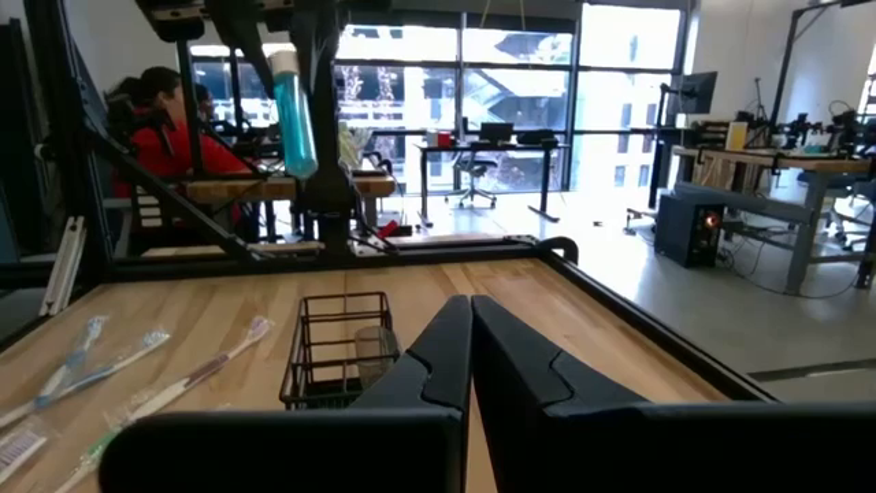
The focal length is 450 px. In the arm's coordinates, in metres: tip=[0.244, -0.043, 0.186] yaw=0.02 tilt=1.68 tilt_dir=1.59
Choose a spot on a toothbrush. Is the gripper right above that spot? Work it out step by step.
Toothbrush: at (214, 364)
Spot straight below the gripper: below the picture
Gap right in the picture: about -0.244 m
Gap up in the picture: about 0.313 m
Picture right, in the arm's axes = (cos(yaw), sin(yaw)) = (cos(0.02), sin(0.02)) = (1.000, 0.020)
Picture up, in the arm's axes = (-sin(yaw), cos(yaw)) = (-0.020, 1.000)
Move = gap right * picture right + gap up * picture up = -0.244 * (1.000, 0.020) + 0.313 * (-0.020, 1.000) = (-0.250, 0.308) m
New position = tip + move = (0.244, -0.043) + (-0.250, 0.308) = (-0.006, 0.265) m
Distance to move = sqrt((-0.250)^2 + 0.308^2) = 0.397 m
Lined up (within 0.02 m)? 0.397 >= 0.02, so no
